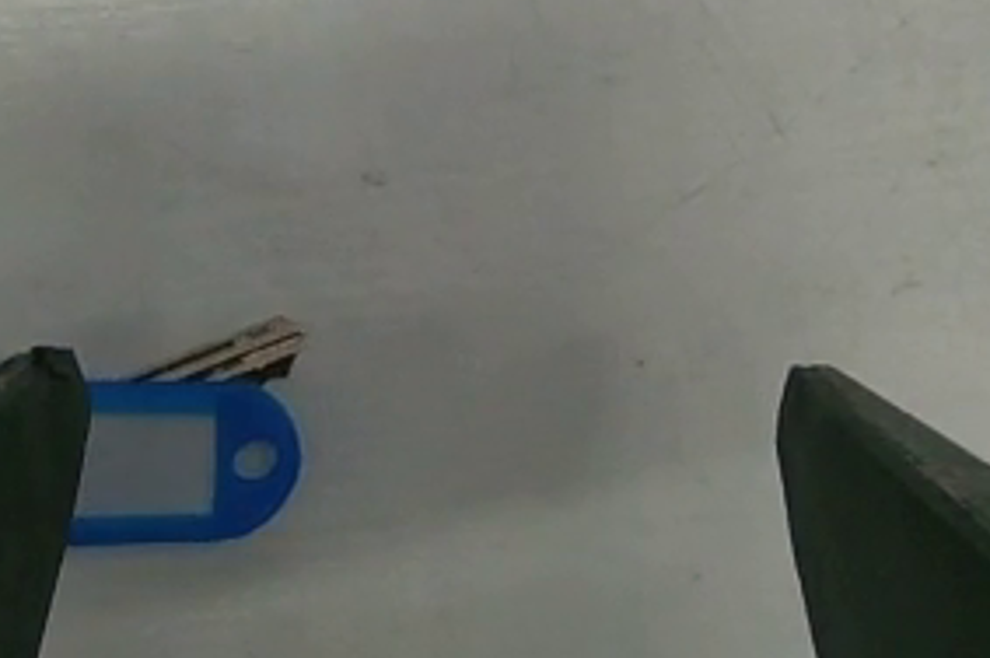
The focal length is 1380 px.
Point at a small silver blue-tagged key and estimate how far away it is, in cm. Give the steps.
Location: (190, 446)
Edge pixels: (187, 355), (187, 540)
Span in pixels = 540 - 355 = 185 px
True span ≈ 2.5 cm
Depth = focal length * true span / span in pixels = 1380 * 2.5 / 185 = 18.6 cm
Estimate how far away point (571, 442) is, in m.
0.200
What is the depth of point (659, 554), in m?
0.207
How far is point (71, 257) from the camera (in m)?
0.178
